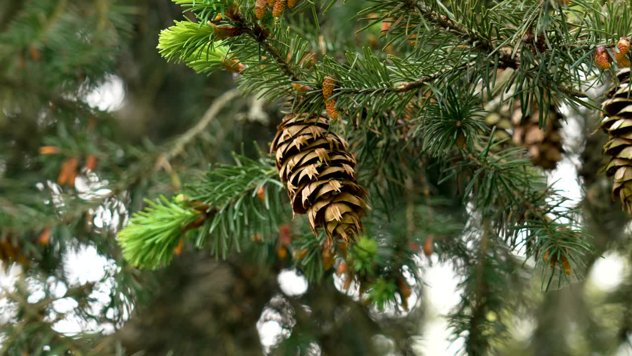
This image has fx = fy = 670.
Seen from the camera, the pine cone at [320, 176] lies at a depth of 31.2 centimeters.
Looking through the camera, point [395, 274] is about 43.3 centimeters away.
Of point [238, 197] and point [257, 35], the one sitting further away is point [238, 197].
The camera depth at point [253, 197] is 37.6 centimeters.
